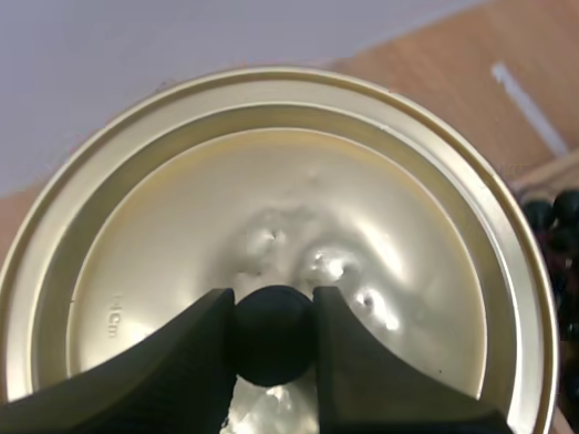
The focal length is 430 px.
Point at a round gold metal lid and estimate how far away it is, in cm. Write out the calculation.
Position in the image: (245, 181)
Endpoints: (24, 224), (546, 281)
Apparent size = sqrt((546 - 24)**2 + (281 - 224)**2) = 525 px
Real size ~ 17.4 cm
Depth = focal length * real size / apparent size = 430 * 17.4 / 525 = 14.3 cm
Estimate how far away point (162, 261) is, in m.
0.148
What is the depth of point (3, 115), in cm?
29.5
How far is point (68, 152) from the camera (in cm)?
28.7
